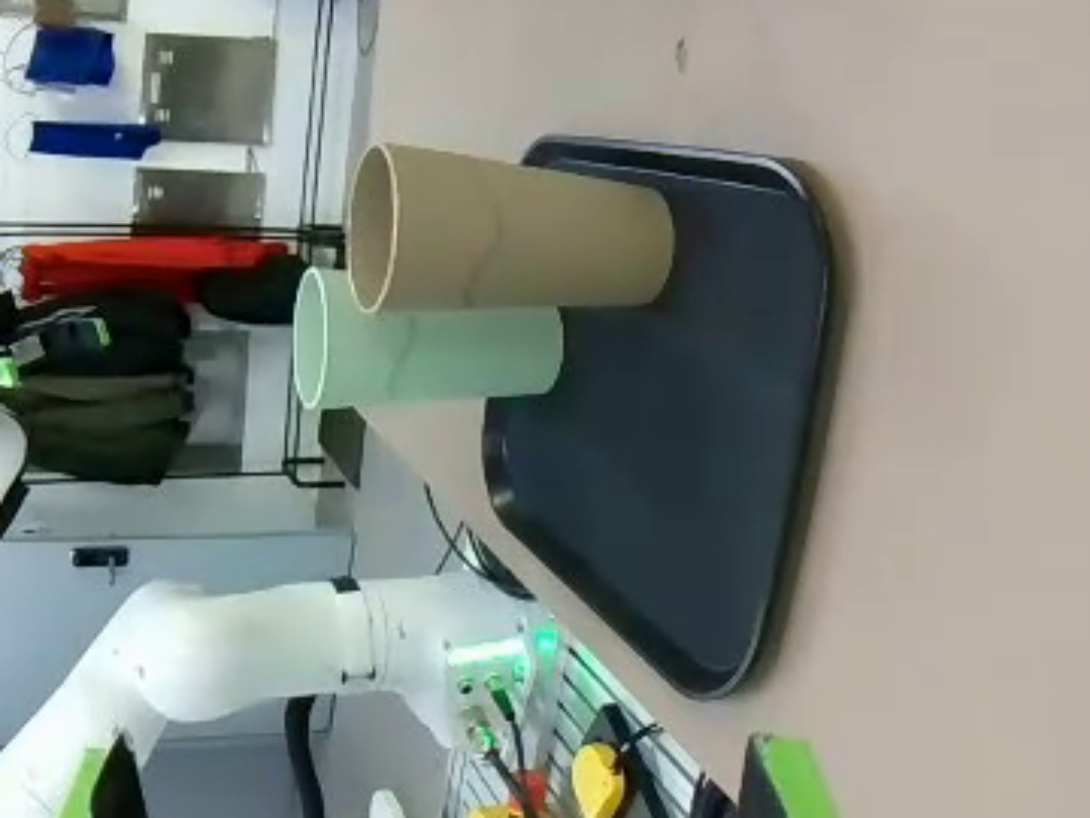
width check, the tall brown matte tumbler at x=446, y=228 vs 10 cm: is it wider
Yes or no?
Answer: No.
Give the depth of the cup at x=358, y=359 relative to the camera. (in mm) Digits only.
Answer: 633
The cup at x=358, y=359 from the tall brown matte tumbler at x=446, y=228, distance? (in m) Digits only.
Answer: 0.144
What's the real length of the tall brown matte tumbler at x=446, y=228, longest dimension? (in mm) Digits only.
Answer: 170
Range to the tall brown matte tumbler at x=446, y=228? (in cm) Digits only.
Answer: 50.6
